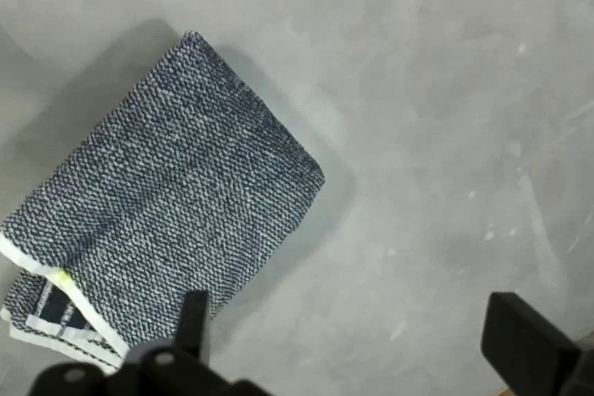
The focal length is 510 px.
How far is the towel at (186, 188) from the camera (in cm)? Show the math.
Actual size ≈ 17.6 cm
Edge pixels: (74, 304), (266, 106)
Size in pixels = √((266 − 74)² + (304 − 106)²) = 276 px
Depth = focal length × actual size / size in pixels = 510 × 17.6 / 276 = 32.5 cm
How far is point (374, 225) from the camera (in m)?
0.452
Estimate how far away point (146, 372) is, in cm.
11.1
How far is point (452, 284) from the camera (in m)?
0.509
